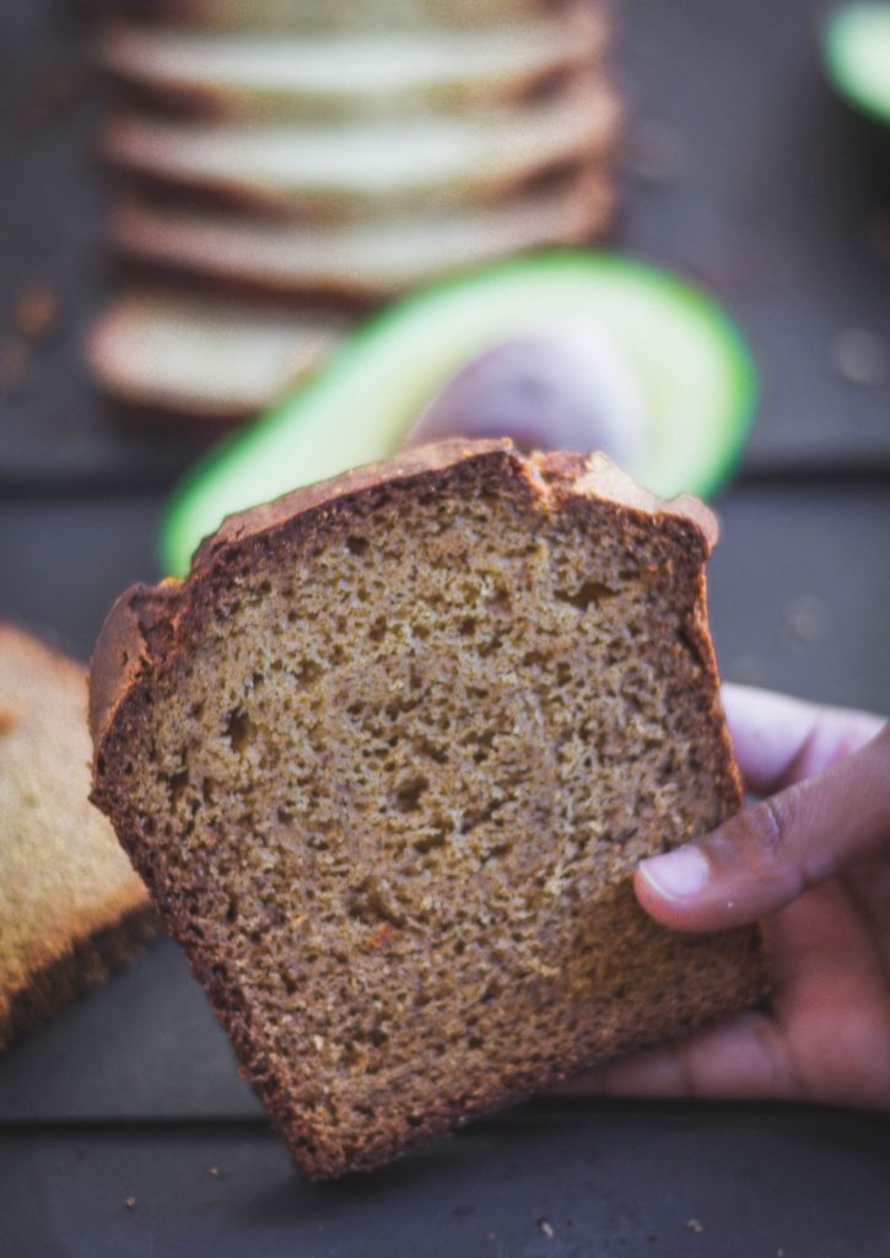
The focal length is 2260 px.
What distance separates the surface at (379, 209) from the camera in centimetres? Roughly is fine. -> About 51 cm.
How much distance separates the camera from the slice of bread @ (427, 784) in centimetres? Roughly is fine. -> About 32 cm.
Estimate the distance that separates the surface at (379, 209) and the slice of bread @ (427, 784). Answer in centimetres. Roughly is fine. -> About 22 cm.
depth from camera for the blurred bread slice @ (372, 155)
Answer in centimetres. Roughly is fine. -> About 50 cm.
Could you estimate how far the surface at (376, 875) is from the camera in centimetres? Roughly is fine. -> About 32 cm.
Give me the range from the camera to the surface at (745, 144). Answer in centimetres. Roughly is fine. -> About 60 cm.
